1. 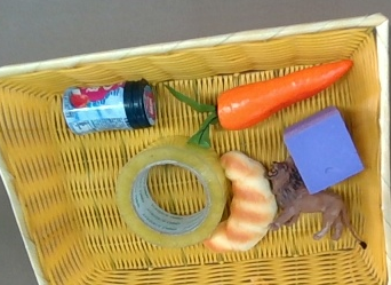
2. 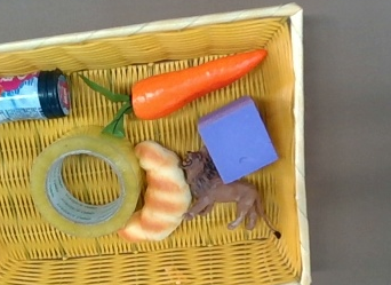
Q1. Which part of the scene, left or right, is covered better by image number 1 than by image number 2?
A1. Left

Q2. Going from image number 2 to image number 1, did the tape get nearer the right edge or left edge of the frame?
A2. Right edge

